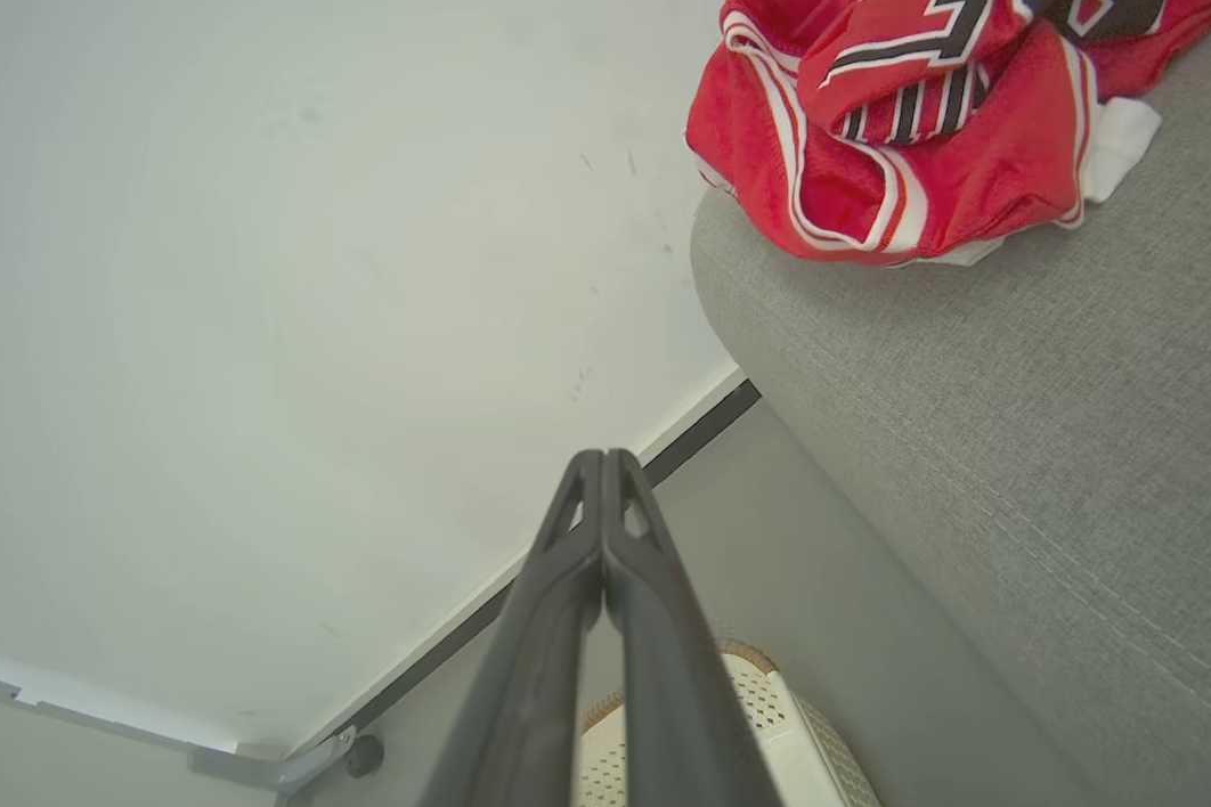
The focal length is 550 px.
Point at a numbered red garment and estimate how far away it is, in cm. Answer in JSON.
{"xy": [901, 127], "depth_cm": 20.2}
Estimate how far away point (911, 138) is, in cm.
20.5
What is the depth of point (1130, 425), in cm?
15.5
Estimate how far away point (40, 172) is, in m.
0.468
